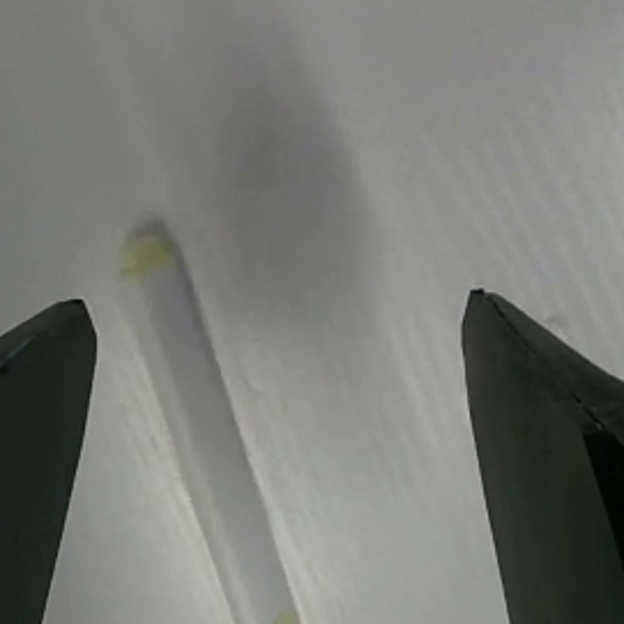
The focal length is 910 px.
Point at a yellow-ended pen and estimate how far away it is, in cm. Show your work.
Position in the image: (157, 288)
Endpoints: (190, 494), (252, 474)
Size in the image = sqrt((252 - 190)^2 + (494 - 474)^2) = 65 px
Actual size: about 1.5 cm
Depth = focal length * actual size / size in the image = 910 * 1.5 / 65 = 21.0 cm
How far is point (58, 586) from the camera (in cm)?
21.4
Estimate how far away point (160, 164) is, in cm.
19.5
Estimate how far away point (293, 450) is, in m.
0.203
